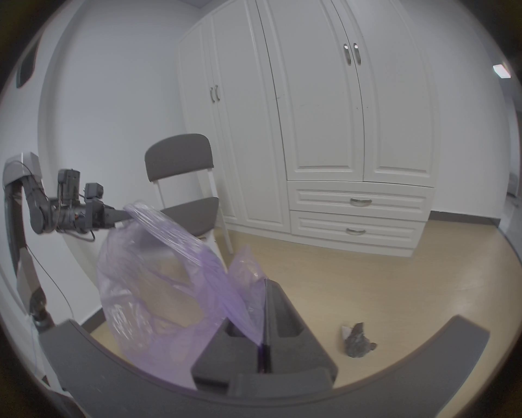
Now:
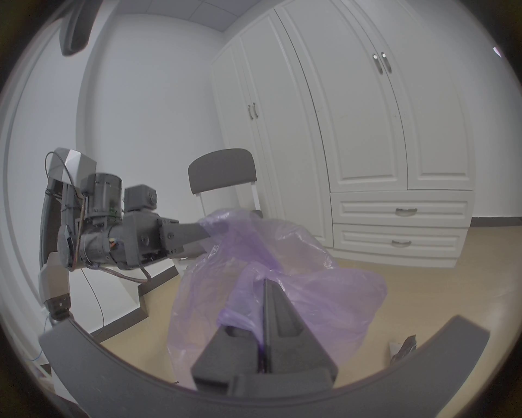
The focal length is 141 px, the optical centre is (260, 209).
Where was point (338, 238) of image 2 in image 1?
[295, 224]
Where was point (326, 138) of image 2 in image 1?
[284, 126]
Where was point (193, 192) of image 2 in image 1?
[150, 179]
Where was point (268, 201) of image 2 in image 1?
[228, 186]
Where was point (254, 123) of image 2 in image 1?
[216, 106]
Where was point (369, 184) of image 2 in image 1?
[325, 173]
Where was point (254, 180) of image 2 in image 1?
[211, 166]
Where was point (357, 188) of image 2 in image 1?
[313, 178]
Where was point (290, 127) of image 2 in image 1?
[250, 112]
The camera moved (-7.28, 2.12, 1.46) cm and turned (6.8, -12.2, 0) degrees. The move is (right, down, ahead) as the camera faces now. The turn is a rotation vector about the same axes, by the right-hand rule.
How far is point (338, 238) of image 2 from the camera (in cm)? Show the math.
Same point in image 1: (295, 224)
Lens distortion: too large to triangulate
Depth ≈ 79.2 cm
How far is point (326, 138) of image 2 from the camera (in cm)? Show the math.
Same point in image 1: (284, 126)
Lens distortion: too large to triangulate
Depth ≈ 64.5 cm
